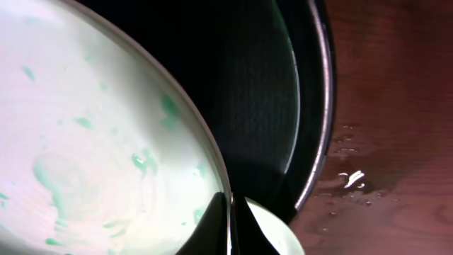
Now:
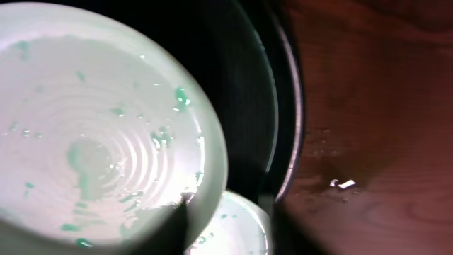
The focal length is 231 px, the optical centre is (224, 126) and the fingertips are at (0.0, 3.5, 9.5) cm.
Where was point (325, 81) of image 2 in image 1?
[357, 69]
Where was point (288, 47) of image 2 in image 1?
[319, 25]
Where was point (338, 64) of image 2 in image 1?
[375, 48]
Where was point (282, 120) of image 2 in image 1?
[305, 115]
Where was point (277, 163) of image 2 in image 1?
[297, 164]
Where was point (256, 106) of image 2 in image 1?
[274, 99]
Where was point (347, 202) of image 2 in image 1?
[371, 205]
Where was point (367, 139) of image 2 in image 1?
[400, 136]
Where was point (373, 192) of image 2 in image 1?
[400, 194]
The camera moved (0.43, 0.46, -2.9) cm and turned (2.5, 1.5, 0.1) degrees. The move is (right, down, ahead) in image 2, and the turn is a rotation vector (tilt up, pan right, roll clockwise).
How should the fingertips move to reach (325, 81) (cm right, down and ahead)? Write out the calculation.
Match in image 1: (357, 69)
Lens distortion: small
Without the rotation = (357, 69) rotated by (-2.5, -1.5, -0.1) degrees = (348, 80)
Shift in x = 348 - 325 = 23 px
Pixels from centre = 348 - 224 = 124 px
Depth = (focal length * move right - pixels from centre * move ahead) / shift = (231 * 0.43 - 124 * (-2.9)) / 23 = (99.33 - (-359.6)) / 23 = 458.93 / 23 = 20.0 cm
Right of the camera = (x - centre x) * depth / focal length = (325 - 224) * 20.0 / 231 = 8.7 cm
Down from the camera = (y - centre y) * depth / focal length = (81 - 126) * 20.0 / 231 = -3.9 cm
Offset = (right, down, depth) - fingertips = (8.7, -3.9, 20.0) - (0.0, 3.5, 9.5) = (8.7, -7.4, 10.5) cm
Between the fingers? no
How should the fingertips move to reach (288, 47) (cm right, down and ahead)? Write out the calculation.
Match in image 1: (319, 25)
Lens distortion: small
Without the rotation = (319, 25) rotated by (-2.5, -1.5, -0.1) degrees = (310, 38)
Shift in x = 310 - 288 = 22 px
Pixels from centre = 310 - 224 = 86 px
Depth = (focal length * move right - pixels from centre * move ahead) / shift = (231 * 0.43 - 86 * (-2.9)) / 22 = (99.33 - (-249.4)) / 22 = 348.73 / 22 = 15.9 cm
Right of the camera = (x - centre x) * depth / focal length = (288 - 224) * 15.9 / 231 = 4.4 cm
Down from the camera = (y - centre y) * depth / focal length = (47 - 126) * 15.9 / 231 = -5.4 cm
Offset = (right, down, depth) - fingertips = (4.4, -5.4, 15.9) - (0.0, 3.5, 9.5) = (4.4, -8.9, 6.4) cm
Between the fingers? no
